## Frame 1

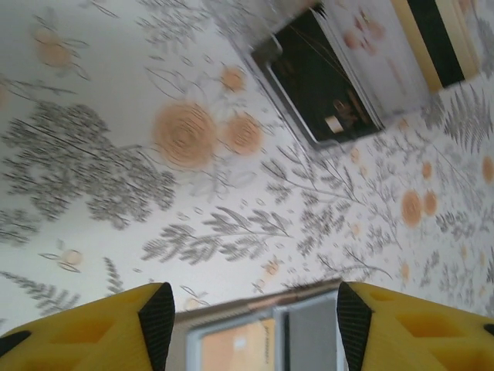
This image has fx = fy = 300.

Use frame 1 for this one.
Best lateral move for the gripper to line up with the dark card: right.
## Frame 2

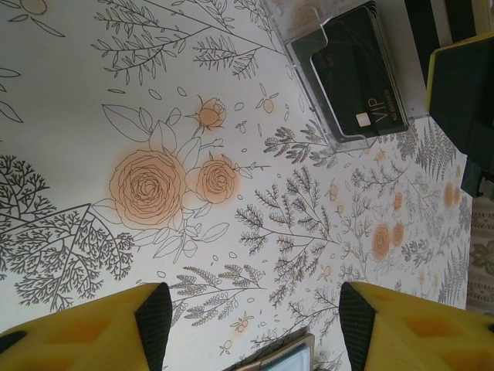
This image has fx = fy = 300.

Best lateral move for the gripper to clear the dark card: left.
